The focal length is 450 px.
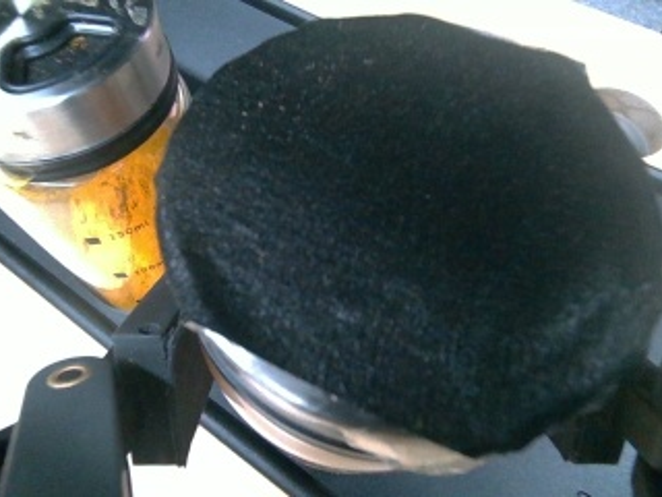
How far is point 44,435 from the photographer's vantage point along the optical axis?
5.7cm

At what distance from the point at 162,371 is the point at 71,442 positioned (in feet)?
0.062

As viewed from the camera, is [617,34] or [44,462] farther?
[617,34]

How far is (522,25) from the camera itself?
302 millimetres

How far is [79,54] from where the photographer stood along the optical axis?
9.1 centimetres

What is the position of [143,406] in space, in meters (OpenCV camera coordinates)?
(-0.032, 0.027, 0.075)

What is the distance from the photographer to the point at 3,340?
17.9 cm

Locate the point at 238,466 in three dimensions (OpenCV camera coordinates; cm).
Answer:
(-3.3, 7.9, 16.1)

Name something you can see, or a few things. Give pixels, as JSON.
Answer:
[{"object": "orange spice jar", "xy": [96, 208]}, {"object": "black fabric-covered lid", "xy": [412, 218]}]

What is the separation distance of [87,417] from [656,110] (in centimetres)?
31.0

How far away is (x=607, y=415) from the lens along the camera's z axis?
7.7 cm

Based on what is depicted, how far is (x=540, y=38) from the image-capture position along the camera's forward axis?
0.297 meters

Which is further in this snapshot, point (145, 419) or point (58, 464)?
point (145, 419)

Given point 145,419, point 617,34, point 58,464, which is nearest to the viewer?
point 58,464

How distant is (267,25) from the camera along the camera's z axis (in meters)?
0.277

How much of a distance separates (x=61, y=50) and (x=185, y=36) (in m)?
0.203

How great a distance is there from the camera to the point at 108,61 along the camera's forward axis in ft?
0.296

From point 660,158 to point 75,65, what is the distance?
275 mm
